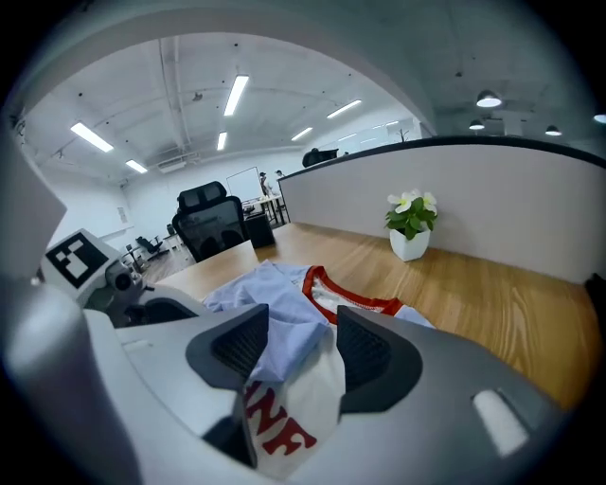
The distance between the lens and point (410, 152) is 25 cm.
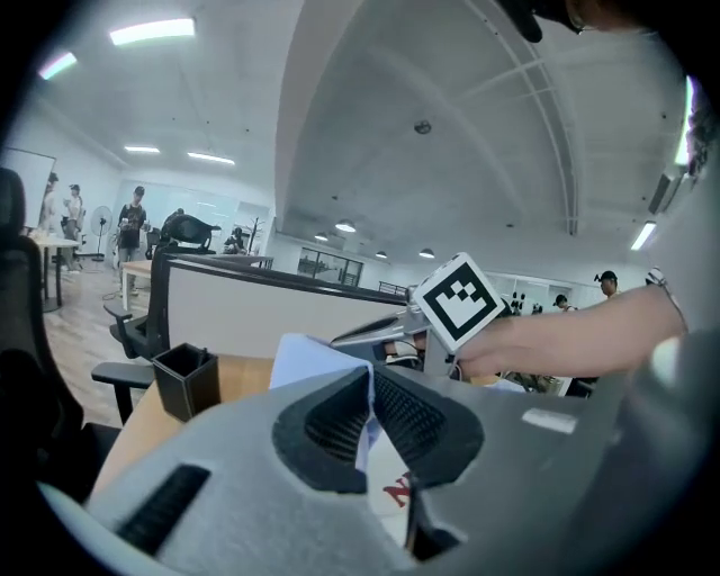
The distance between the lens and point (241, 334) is 43 cm.
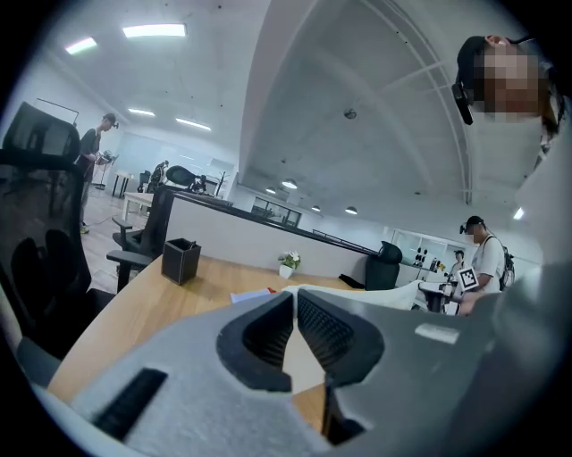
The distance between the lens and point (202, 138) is 375 cm.
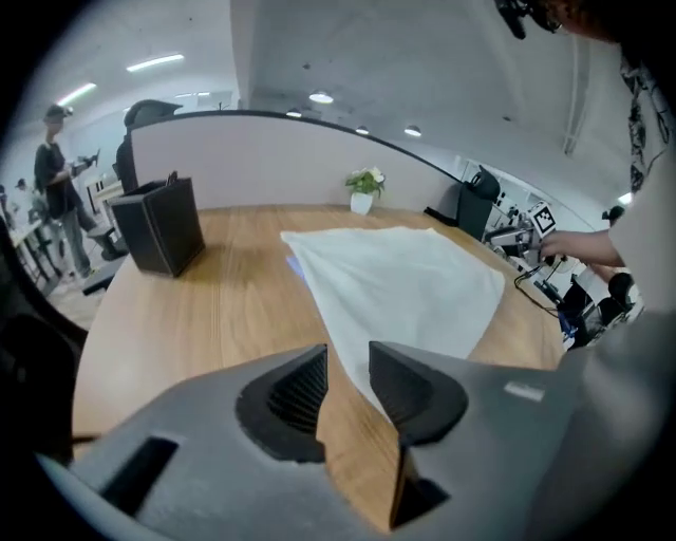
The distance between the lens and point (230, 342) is 13 cm.
